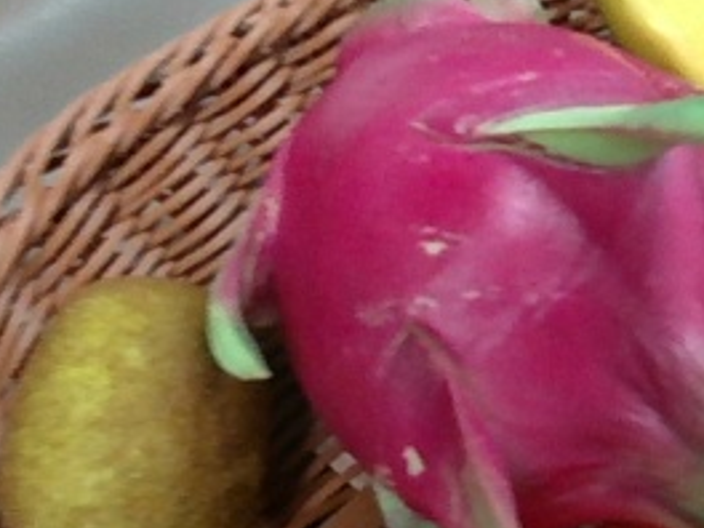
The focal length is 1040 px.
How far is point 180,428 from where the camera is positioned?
202 millimetres

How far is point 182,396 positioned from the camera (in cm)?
20.4

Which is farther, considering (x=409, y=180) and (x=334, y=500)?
(x=334, y=500)

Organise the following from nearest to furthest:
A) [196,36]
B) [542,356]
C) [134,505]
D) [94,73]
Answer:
[542,356] → [134,505] → [196,36] → [94,73]

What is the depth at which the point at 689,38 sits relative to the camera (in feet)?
0.841

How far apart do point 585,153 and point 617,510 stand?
0.064 m

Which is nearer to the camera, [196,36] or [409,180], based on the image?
[409,180]

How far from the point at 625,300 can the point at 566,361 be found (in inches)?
0.56

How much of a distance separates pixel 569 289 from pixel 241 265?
6.9 cm

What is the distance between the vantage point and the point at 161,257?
0.255m

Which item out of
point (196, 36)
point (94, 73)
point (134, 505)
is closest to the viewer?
point (134, 505)

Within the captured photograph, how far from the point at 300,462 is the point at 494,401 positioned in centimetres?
9.2

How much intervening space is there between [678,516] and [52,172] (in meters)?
0.154

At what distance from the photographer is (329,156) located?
20.3 cm

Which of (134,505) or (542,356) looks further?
(134,505)

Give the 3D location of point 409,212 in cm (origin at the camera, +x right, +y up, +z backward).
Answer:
(1.0, 0.9, -18.3)

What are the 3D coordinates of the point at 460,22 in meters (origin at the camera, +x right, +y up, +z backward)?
(0.023, 0.049, -0.222)

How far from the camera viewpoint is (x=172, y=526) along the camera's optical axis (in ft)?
0.655

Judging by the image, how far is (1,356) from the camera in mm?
224

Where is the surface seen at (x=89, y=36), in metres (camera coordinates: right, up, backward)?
(-0.075, 0.064, -0.315)

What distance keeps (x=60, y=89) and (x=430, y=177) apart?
16.2 cm

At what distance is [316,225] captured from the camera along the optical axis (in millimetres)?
199

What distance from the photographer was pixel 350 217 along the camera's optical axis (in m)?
0.191
